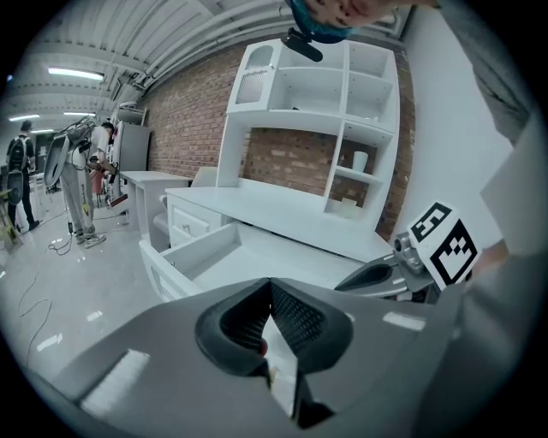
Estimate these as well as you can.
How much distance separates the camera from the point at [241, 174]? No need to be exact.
About 108 centimetres.
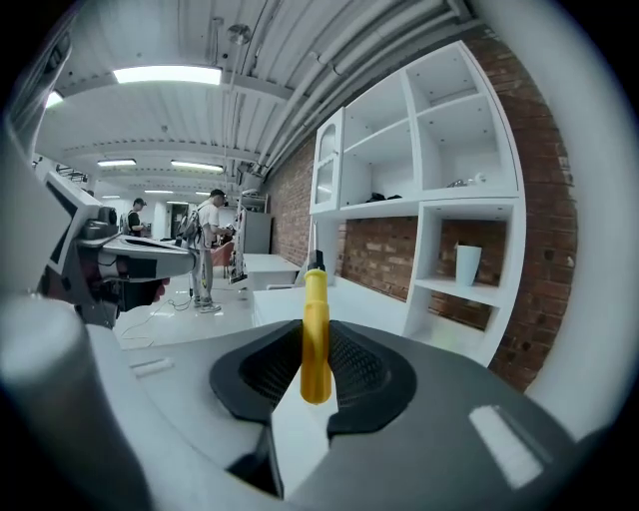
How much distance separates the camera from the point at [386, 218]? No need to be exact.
About 84 centimetres.
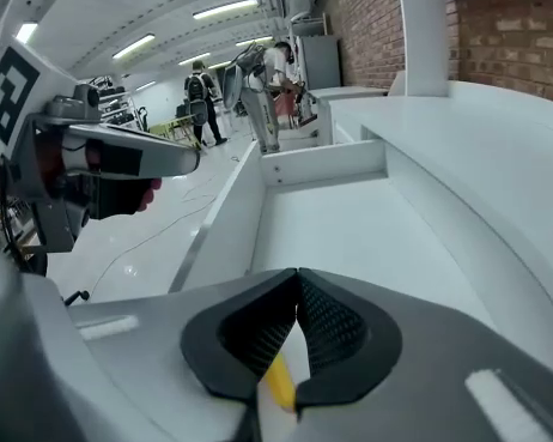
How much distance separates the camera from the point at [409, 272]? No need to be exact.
About 20 centimetres.
